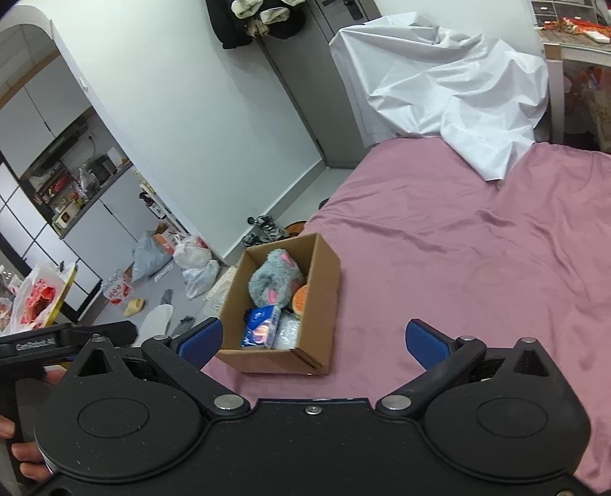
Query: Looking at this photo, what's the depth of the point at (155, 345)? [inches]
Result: approx. 3.1 inches
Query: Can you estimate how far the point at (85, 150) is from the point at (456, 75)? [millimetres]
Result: approx. 2890 millimetres
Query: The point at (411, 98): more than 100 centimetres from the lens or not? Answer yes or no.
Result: no
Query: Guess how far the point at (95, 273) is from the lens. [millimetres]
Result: approx. 2026 millimetres
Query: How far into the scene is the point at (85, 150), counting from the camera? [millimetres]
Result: approx. 1917 millimetres
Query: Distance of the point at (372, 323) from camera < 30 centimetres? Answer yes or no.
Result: no
